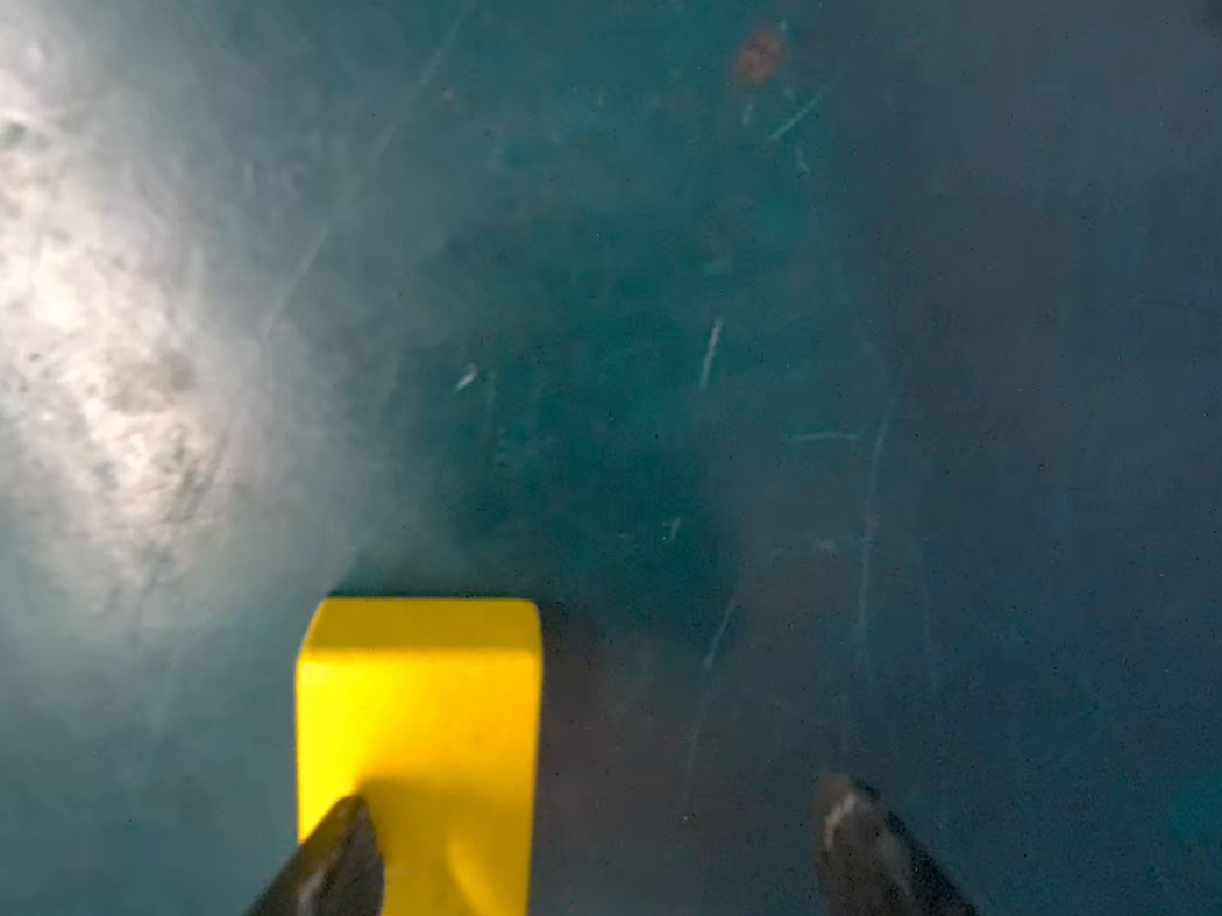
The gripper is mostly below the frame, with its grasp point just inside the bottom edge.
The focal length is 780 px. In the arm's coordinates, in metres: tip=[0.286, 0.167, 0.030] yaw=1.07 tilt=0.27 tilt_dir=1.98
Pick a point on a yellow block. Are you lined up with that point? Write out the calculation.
Yellow block: at (420, 716)
Going straight down, the gripper lands at: (588, 762)
Offset right in the image ≈ -0.023 m
Offset up in the image ≈ 0.018 m
Image right, in the arm's axes = (cos(yaw), sin(yaw)) = (cos(1.07), sin(1.07)) = (0.480, 0.877)
Image up, in the arm's axes = (-sin(yaw), cos(yaw)) = (-0.877, 0.480)
Move = offset right * image right + offset up * image up = -0.023 * (0.480, 0.877) + 0.018 * (-0.877, 0.480) = (-0.027, -0.012) m
New position = tip + move = (0.286, 0.167) + (-0.027, -0.012) = (0.259, 0.155) m
Distance to move = sqrt((-0.027)^2 + (-0.012)^2) = 0.030 m
Lined up (within 0.02 m)? 0.030 >= 0.02, so no
